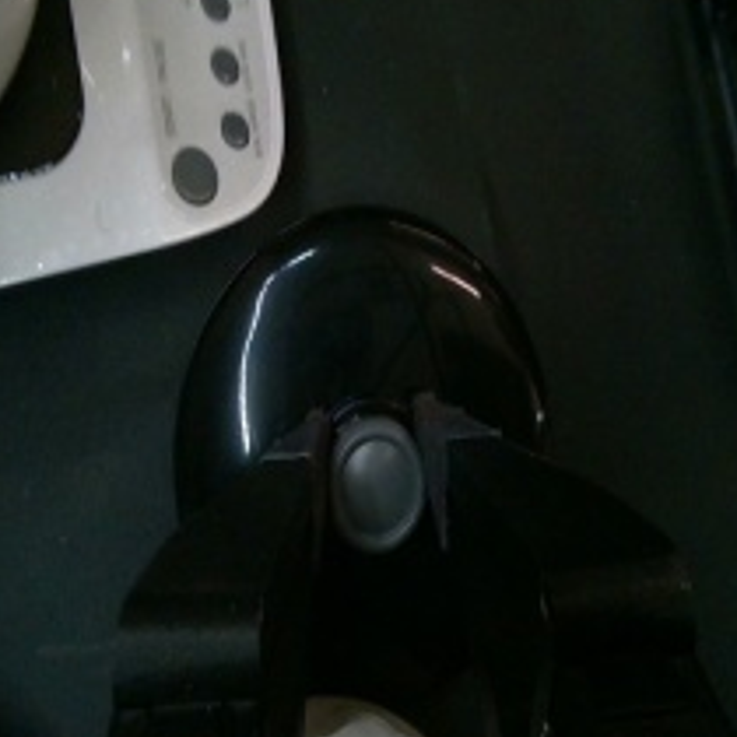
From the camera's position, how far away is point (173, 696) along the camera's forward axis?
2.74 inches

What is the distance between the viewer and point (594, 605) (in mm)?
72

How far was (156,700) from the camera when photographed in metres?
0.07

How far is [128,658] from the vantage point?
6.9 cm
